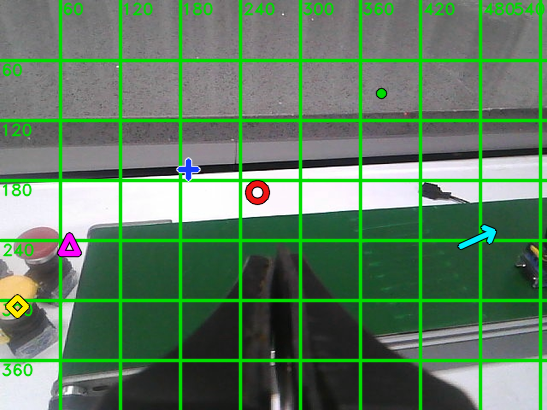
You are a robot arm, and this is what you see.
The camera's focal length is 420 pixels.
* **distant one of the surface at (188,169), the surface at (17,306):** the surface at (188,169)
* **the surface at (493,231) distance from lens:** 0.441 m
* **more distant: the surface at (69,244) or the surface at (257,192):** the surface at (257,192)
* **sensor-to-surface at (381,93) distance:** 0.625 m
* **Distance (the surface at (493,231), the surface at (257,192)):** 0.289 m
